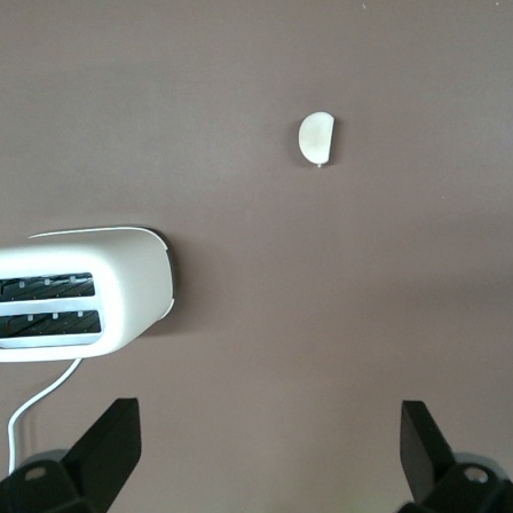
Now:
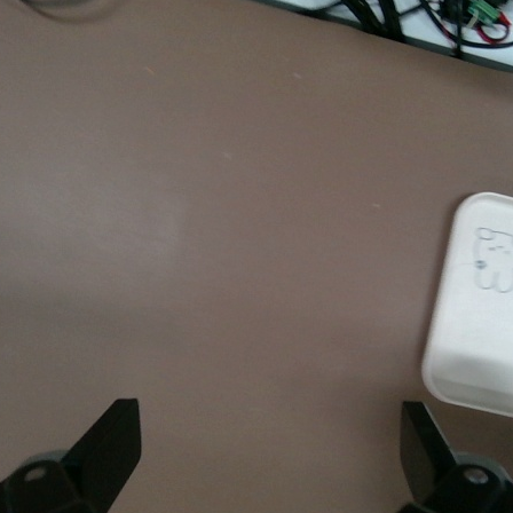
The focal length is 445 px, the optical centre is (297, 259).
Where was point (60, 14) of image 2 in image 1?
out of view
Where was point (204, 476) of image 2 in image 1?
[422, 256]
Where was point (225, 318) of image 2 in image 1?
[403, 138]
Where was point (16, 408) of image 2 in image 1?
[277, 250]
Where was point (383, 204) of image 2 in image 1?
[503, 2]
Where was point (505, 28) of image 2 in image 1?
out of view
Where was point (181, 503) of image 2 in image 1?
[412, 279]
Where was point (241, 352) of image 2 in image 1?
[423, 159]
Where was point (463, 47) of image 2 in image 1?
out of view
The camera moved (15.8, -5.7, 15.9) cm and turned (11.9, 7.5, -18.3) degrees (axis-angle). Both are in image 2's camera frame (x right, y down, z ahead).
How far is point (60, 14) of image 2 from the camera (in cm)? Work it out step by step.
Same point in image 1: out of view, so can't triangulate
Depth by eye ≈ 45.6 cm
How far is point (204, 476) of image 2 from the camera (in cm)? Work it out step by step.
Same point in image 1: (422, 256)
Lens distortion: small
Without the rotation = (422, 256) rotated by (-11.9, -7.5, 18.3) degrees = (344, 378)
Disparity in x = 344 - 204 = 140 px
Pixels from centre = 344 - 297 = 47 px
Depth = (focal length × move right - pixels from centre × move ahead) / disparity = (445 × 15.8 - 47 × 15.9) / 140 = (7031 - 747.3) / 140 = 6283.7 / 140 = 44.9 cm
